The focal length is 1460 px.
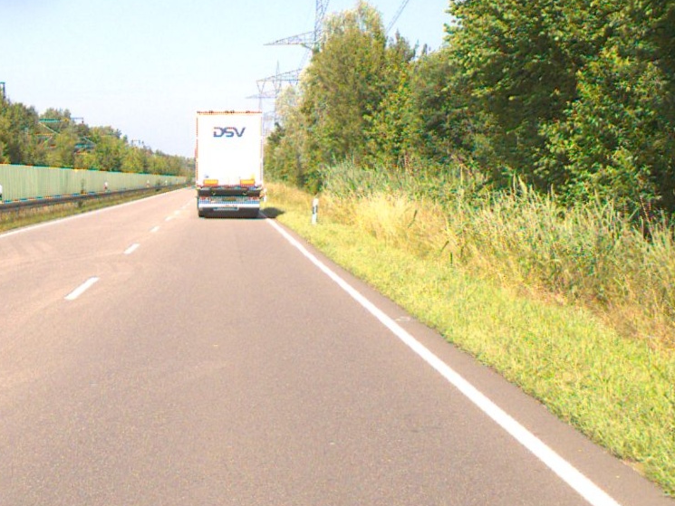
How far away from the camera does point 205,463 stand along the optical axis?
8002mm

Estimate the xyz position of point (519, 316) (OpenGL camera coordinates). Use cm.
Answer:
(190, -63, -1551)

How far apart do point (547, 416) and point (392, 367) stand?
2.61m

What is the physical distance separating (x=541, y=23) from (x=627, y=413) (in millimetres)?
18446

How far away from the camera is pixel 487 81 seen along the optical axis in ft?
98.8

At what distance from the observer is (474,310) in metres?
16.0

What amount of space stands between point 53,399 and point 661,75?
1526cm

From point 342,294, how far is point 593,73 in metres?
8.54

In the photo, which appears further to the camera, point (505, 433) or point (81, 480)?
point (505, 433)

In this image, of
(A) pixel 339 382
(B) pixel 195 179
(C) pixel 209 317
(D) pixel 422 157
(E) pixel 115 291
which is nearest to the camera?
(A) pixel 339 382

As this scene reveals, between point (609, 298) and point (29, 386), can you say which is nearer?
point (29, 386)

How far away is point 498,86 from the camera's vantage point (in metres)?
29.6

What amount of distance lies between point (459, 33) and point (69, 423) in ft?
78.4

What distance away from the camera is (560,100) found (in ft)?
90.8

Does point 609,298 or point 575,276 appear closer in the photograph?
point 609,298

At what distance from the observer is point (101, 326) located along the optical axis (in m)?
15.2

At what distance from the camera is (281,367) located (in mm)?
12098

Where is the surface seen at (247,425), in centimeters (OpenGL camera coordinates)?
(-57, -104, -928)

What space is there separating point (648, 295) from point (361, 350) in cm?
332

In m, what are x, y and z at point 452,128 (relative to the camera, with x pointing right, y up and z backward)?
(3.69, 3.86, -47.41)

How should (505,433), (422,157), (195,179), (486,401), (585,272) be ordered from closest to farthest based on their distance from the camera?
(505,433), (486,401), (585,272), (422,157), (195,179)

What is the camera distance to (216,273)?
24.0 meters

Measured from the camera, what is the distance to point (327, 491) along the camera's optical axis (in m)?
7.32
